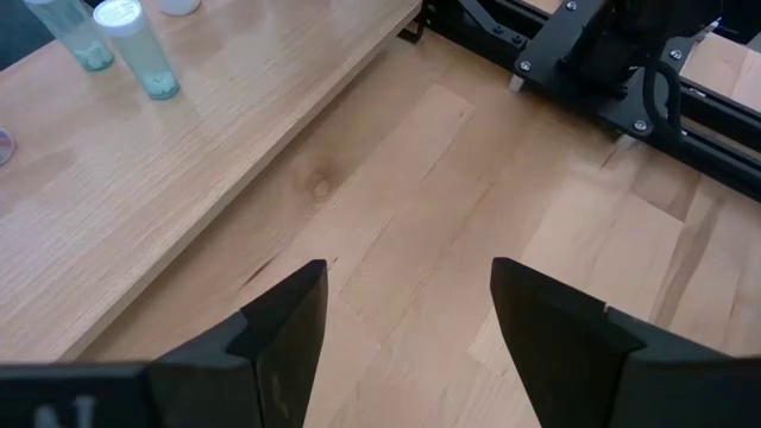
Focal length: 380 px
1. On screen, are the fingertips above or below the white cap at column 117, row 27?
below
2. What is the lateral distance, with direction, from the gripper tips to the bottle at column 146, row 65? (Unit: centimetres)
16.5 cm to the left
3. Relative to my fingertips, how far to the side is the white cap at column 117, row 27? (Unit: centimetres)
16.4 cm to the left
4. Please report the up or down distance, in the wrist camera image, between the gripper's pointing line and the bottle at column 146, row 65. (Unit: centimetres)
5.9 cm up
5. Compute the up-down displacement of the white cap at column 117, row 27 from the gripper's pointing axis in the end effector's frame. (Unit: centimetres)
7.9 cm up
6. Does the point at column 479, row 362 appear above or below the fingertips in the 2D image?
below
